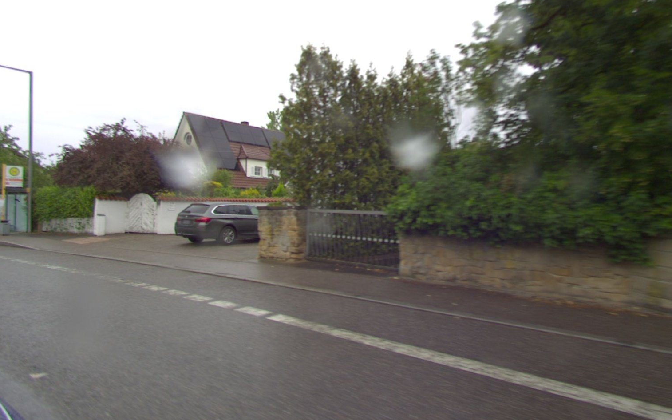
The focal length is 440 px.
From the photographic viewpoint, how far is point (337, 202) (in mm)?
11208

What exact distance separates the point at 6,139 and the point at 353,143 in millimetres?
28778

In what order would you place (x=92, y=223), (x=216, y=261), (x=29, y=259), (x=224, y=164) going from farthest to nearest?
(x=224, y=164), (x=92, y=223), (x=29, y=259), (x=216, y=261)

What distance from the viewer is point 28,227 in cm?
2402

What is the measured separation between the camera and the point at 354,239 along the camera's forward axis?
446 inches

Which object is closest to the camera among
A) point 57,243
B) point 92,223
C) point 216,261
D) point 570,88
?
point 570,88

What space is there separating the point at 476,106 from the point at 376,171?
396 centimetres

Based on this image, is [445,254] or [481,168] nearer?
[481,168]

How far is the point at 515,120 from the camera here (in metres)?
6.60

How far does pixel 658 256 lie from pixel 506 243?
6.50 feet

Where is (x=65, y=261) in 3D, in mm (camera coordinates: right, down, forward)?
(-7436, 1370, 12700)

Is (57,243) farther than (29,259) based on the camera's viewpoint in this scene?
Yes

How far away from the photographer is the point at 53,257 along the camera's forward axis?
1395 cm

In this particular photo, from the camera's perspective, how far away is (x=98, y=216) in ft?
64.5

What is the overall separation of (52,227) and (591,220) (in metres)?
24.8

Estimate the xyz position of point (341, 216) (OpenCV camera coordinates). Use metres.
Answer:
(0.14, 0.16, 11.32)

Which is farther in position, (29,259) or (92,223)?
(92,223)

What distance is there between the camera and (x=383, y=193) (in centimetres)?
1241

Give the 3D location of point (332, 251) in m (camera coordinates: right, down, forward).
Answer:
(-0.08, 1.00, 11.08)

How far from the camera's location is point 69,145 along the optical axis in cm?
2209

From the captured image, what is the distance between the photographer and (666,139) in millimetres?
4887

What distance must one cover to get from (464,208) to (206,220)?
10.3m

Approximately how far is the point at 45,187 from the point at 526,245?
27.6 metres
